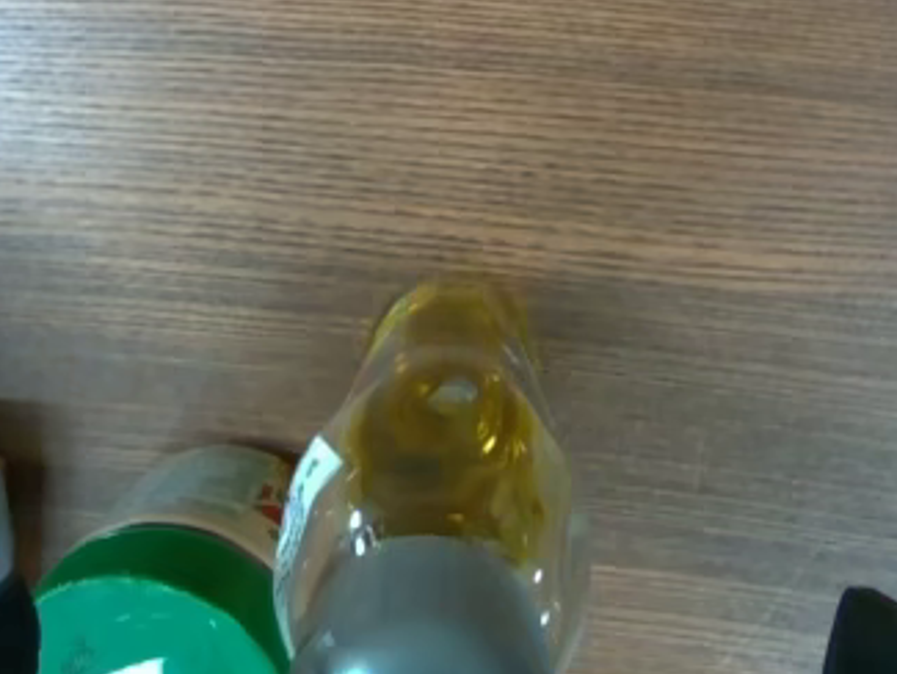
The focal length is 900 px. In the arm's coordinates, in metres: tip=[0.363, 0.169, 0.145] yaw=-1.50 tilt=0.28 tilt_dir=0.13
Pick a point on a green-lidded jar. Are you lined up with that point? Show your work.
Green-lidded jar: pixel (158, 631)
Going straight down, the gripper lands at: (428, 630)
Offset right in the image ≈ -0.054 m
Offset up in the image ≈ -0.042 m
Image right, in the arm's axes = (cos(yaw), sin(yaw)) = (cos(-1.50), sin(-1.50)) = (0.071, -0.997)
Image up, in the arm's axes = (-sin(yaw), cos(yaw)) = (0.997, 0.071)
Move = offset right · image right + offset up · image up = -0.054 · (0.071, -0.997) + (-0.042) · (0.997, 0.071) = (-0.046, 0.051) m
Target = tip + move = (0.363, 0.169) + (-0.046, 0.051) = (0.317, 0.220) m
Distance to move = √((-0.046)² + 0.051²) = 0.069 m
Lined up (within 0.02 m)? 0.069 ≥ 0.02, so no
